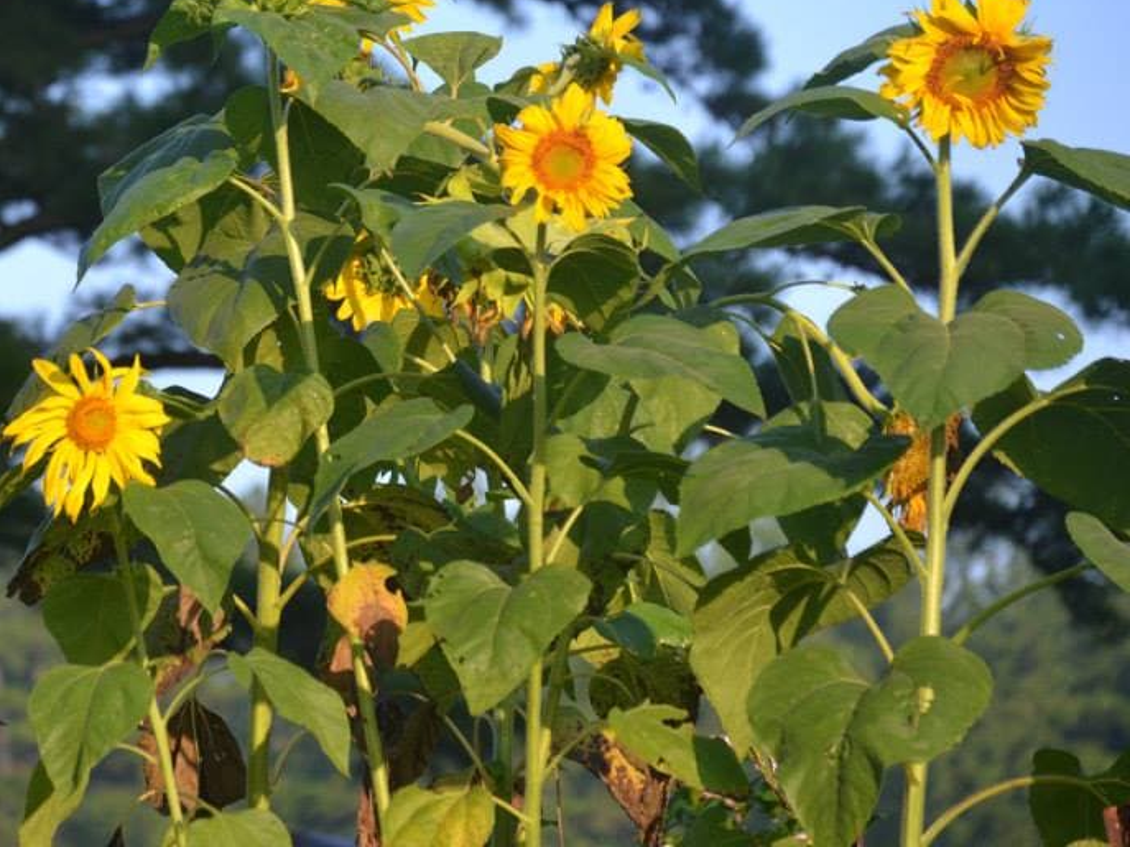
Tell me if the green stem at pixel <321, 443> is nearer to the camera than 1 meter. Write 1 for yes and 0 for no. 0
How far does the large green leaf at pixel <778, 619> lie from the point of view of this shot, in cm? The large green leaf at pixel <778, 619> sits about 255.2 centimeters away.
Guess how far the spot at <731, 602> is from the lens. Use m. 2.536 meters from the camera.
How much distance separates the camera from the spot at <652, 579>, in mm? Roughly 2803 millimeters.
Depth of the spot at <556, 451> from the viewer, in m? Its depth is about 2.469 meters.
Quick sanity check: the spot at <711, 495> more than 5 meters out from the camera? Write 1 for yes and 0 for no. 0
